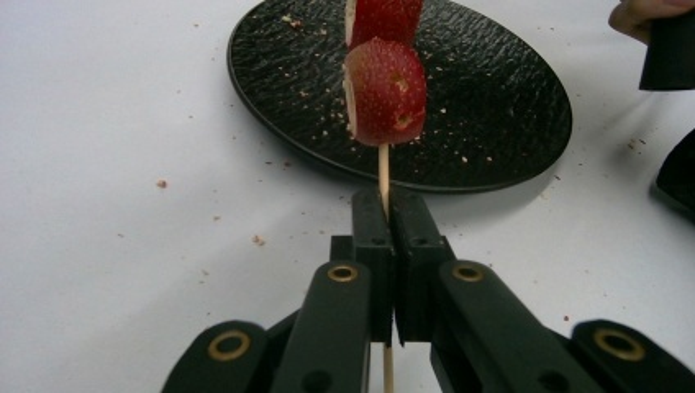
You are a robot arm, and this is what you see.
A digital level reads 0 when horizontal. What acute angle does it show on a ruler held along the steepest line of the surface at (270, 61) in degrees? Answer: 19 deg
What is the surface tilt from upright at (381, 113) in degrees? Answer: 23 deg
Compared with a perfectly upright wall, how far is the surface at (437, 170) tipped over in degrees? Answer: 70 deg
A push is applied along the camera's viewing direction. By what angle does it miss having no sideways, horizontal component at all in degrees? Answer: 38 deg
